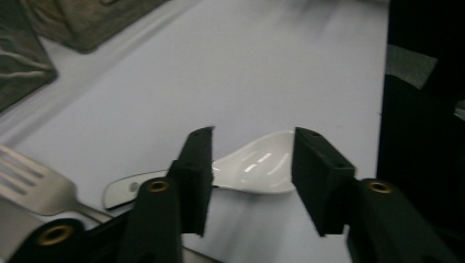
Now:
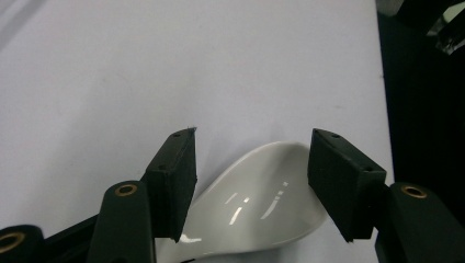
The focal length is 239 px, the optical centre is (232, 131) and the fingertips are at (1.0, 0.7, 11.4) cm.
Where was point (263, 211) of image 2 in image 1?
[269, 170]
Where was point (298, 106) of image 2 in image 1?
[308, 120]
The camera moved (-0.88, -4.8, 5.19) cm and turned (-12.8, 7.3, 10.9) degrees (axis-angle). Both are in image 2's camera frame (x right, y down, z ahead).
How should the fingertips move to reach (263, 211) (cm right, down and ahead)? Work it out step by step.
Match in image 1: (269, 170)
Lens distortion: small
With the camera's turn undone = (269, 170) rotated by (12.8, -7.3, -10.9) degrees = (240, 112)
Parallax in y = 112 − 211 = -99 px
Pixels from centre = 112 − 131 = -19 px
Depth = (focal length × move down − pixels from centre × move ahead) ÷ parallax = (239 × (-4.8) − (-19) × 5.19) ÷ (-99) = (-1147.2 − (-98.61)) ÷ (-99) = -1048.59 ÷ (-99) = 10.6 cm
Right of the camera = (x − centre x) × depth ÷ focal length = (263 − 232) × 10.6 ÷ 239 = 1.4 cm
Down from the camera = (y − centre y) × depth ÷ focal length = (211 − 131) × 10.6 ÷ 239 = 3.5 cm
From the fingertips = (right, down, depth) − fingertips = (1.4, 3.5, 10.6) − (1.0, 0.7, 11.4) = (0.4, 2.8, -0.8) cm
Would the fingertips close on that exact spot? no
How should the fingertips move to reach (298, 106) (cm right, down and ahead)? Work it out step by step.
Match in image 1: (308, 120)
Lens distortion: small
With the camera's turn undone = (308, 120) rotated by (12.8, -7.3, -10.9) degrees = (270, 55)
Parallax in y = 55 − 106 = -51 px
Pixels from centre = 55 − 131 = -76 px
Depth = (focal length × move down − pixels from centre × move ahead) ÷ parallax = (239 × (-4.8) − (-76) × 5.19) ÷ (-51) = (-1147.2 − (-394.44)) ÷ (-51) = -752.76 ÷ (-51) = 14.8 cm
Right of the camera = (x − centre x) × depth ÷ focal length = (298 − 232) × 14.8 ÷ 239 = 4.1 cm
Down from the camera = (y − centre y) × depth ÷ focal length = (106 − 131) × 14.8 ÷ 239 = -1.5 cm
From the fingertips = (right, down, depth) − fingertips = (4.1, -1.5, 14.8) − (1.0, 0.7, 11.4) = (3.1, -2.2, 3.4) cm
Would the fingertips close on that exact spot? no
